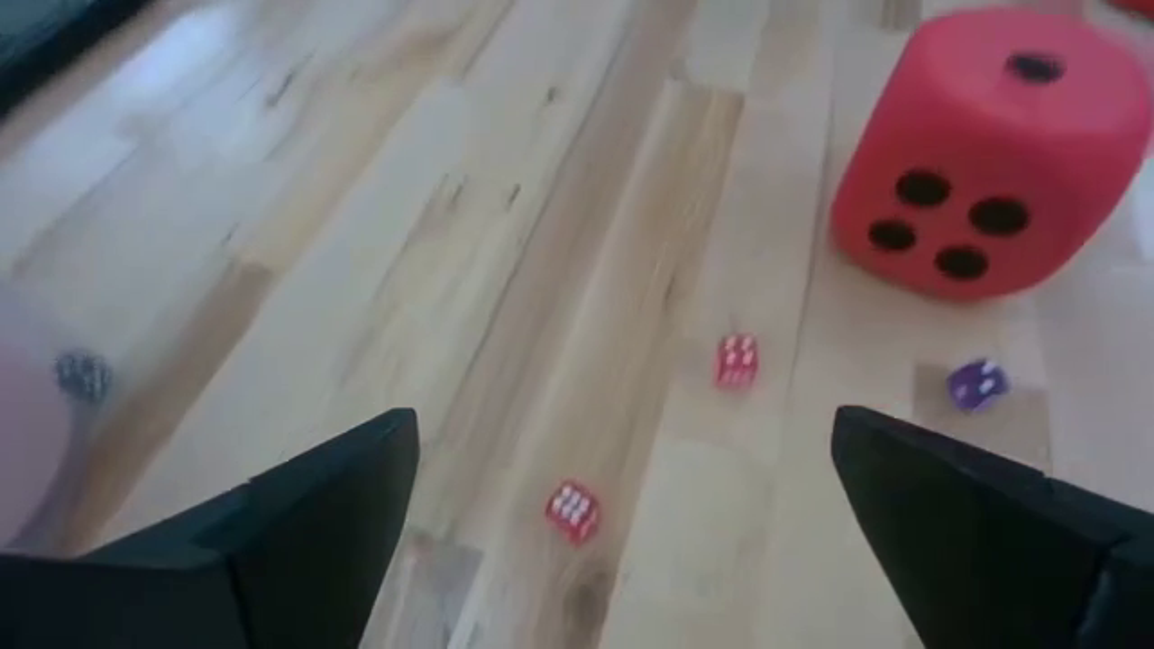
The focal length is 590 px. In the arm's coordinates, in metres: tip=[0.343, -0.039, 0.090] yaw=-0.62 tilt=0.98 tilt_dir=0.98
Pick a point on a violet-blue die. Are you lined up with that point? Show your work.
Violet-blue die: at (979, 384)
Spot straight below the gripper: (626, 567)
Gap right in the picture ≈ 0.129 m
Gap up in the picture ≈ 0.059 m
Picture right, in the arm's axes = (cos(yaw), sin(yaw)) = (cos(-0.62), sin(-0.62)) = (0.814, -0.581)
Picture up, in the arm's axes = (-sin(yaw), cos(yaw)) = (0.581, 0.814)
Move = gap right × picture right + gap up × picture up = 0.129 × (0.814, -0.581) + 0.059 × (0.581, 0.814) = (0.139, -0.027) m
Target = tip + move = (0.343, -0.039) + (0.139, -0.027) = (0.482, -0.066) m
Distance to move = √(0.139² + (-0.027)²) = 0.142 m
Lined up (within 0.02 m)? 0.142 ≥ 0.02, so no
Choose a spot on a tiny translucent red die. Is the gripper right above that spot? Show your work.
Tiny translucent red die: at (570, 511)
Spot straight below the gripper: (626, 567)
Gap right in the picture ≈ -0.018 m
Gap up in the picture ≈ 0.014 m
Picture right, in the arm's axes = (cos(yaw), sin(yaw)) = (cos(-0.62), sin(-0.62)) = (0.814, -0.581)
Picture up, in the arm's axes = (-sin(yaw), cos(yaw)) = (0.581, 0.814)
Move = gap right × picture right + gap up × picture up = -0.018 × (0.814, -0.581) + 0.014 × (0.581, 0.814) = (-0.007, 0.022) m
Target = tip + move = (0.343, -0.039) + (-0.007, 0.022) = (0.336, -0.017) m
Distance to move = √((-0.007)² + 0.022²) = 0.023 m
Lined up (within 0.02 m)? 0.023 ≥ 0.02, so no
